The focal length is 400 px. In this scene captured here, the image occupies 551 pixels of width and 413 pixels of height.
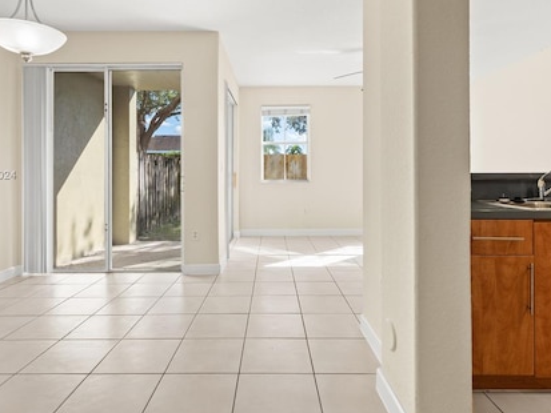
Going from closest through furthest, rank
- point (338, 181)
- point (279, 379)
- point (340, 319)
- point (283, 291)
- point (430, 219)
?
point (430, 219) → point (279, 379) → point (340, 319) → point (283, 291) → point (338, 181)

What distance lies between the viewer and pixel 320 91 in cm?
726

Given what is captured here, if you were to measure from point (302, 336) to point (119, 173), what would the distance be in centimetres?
306

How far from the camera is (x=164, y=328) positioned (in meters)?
2.94

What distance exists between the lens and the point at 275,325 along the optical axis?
298cm

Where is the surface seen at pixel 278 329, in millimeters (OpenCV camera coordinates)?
(18, 872, 2904)

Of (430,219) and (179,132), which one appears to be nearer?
(430,219)

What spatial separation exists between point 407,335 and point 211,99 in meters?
3.57

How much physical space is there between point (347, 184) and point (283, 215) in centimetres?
132

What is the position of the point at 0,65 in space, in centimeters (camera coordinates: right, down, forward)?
(-301, -155, 419)

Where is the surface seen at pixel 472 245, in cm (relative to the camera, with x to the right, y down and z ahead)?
(98, 19, 200)

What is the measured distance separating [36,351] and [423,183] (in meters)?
2.54

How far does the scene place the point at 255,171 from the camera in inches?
291

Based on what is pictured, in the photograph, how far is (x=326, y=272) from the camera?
4.65 m

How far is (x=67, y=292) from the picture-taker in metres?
3.89

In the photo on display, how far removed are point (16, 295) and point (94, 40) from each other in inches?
112

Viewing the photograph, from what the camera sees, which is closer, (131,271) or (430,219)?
(430,219)

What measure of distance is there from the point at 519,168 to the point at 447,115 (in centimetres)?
504

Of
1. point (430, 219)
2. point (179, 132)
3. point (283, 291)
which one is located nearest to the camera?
point (430, 219)

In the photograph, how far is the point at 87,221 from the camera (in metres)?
4.69

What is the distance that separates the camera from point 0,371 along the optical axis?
2.31m

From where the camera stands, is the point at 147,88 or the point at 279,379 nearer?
the point at 279,379

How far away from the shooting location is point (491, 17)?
4.11m
